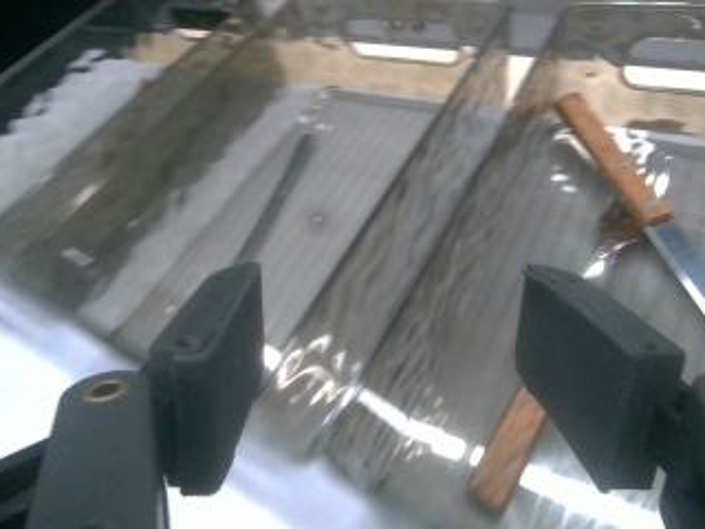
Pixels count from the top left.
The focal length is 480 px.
Q: The wooden-handled knife seen at 651,225 is how far from the point at 492,84? A rough figure will do.
A: About 11 cm
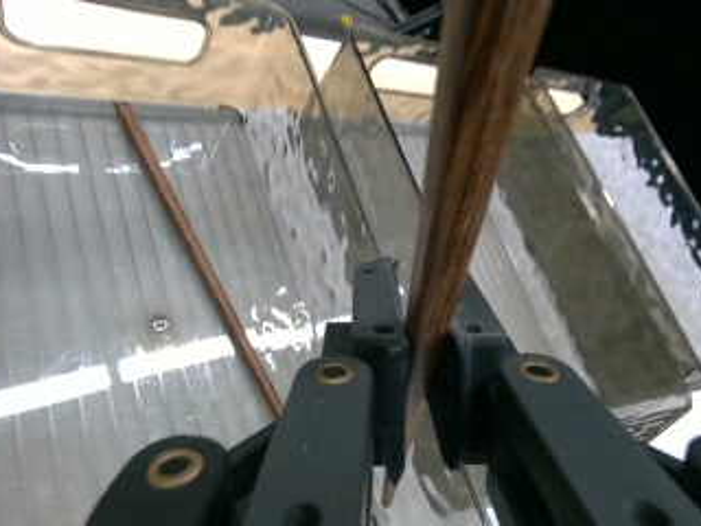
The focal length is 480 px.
Q: The point at 596,180 is how far from the point at 231,211? A rough figure will do.
A: About 26 cm
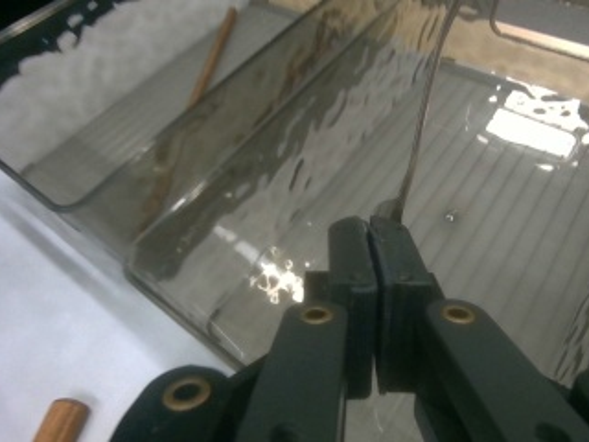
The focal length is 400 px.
Q: The point at 43,100 is how far from the point at 218,76? A rough figure will do.
A: About 12 cm
